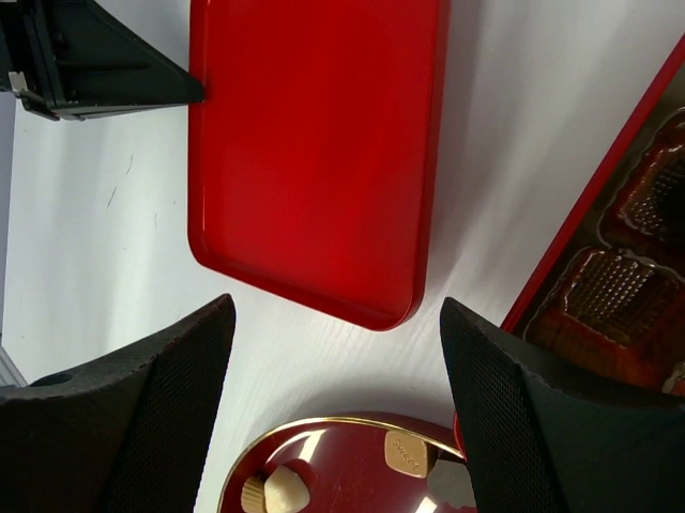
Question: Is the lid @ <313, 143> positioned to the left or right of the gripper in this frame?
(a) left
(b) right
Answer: a

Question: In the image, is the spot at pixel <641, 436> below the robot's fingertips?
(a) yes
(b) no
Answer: a

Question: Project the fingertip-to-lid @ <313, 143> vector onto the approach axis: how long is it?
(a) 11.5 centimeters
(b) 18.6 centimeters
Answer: a

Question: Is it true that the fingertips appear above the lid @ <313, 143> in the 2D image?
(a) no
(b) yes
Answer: a

